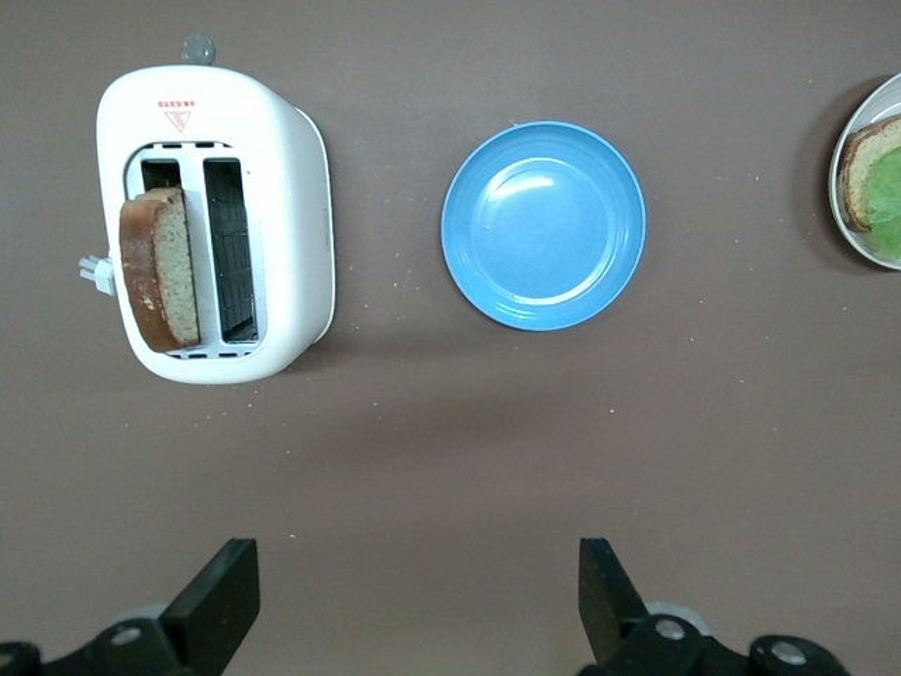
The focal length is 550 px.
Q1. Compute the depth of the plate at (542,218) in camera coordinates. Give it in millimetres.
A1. I'd say 540 millimetres.

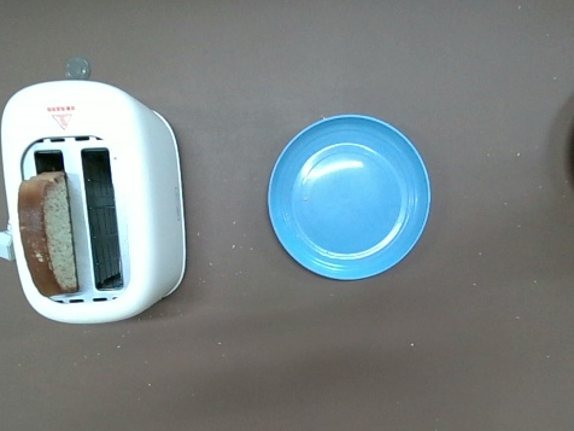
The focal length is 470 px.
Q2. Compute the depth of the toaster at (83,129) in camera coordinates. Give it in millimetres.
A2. I'd say 412 millimetres.

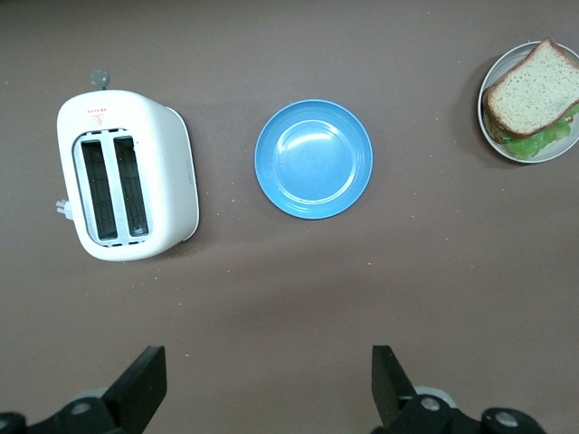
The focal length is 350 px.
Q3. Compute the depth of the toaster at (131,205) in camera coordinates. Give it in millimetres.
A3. I'd say 474 millimetres.

